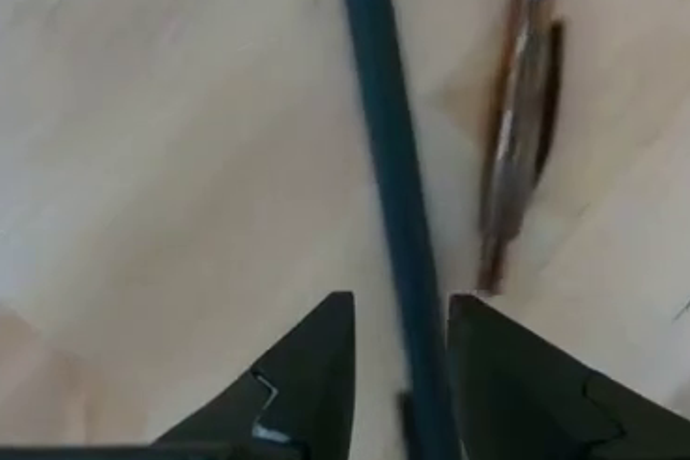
In the pointing direction, the distance still to close between the jaws and the black pen near [395, 208] is 0.026 metres.
